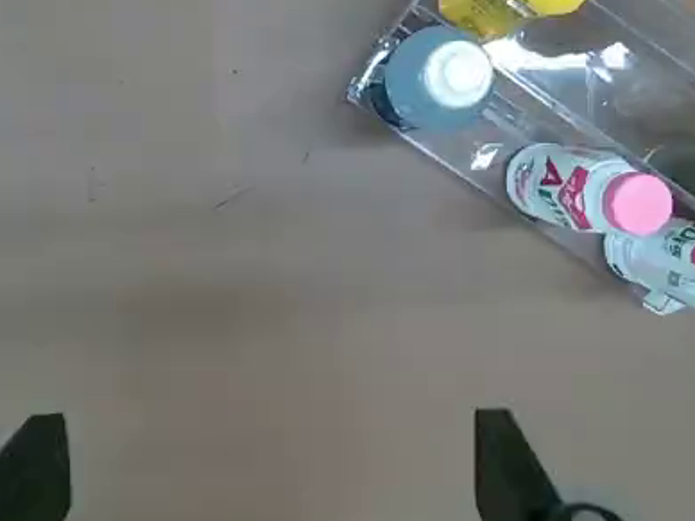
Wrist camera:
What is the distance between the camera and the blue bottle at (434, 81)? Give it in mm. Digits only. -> 407
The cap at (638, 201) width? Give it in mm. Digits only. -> 41
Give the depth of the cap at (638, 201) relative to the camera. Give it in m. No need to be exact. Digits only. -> 0.43
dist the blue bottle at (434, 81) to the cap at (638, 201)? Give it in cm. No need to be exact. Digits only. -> 15
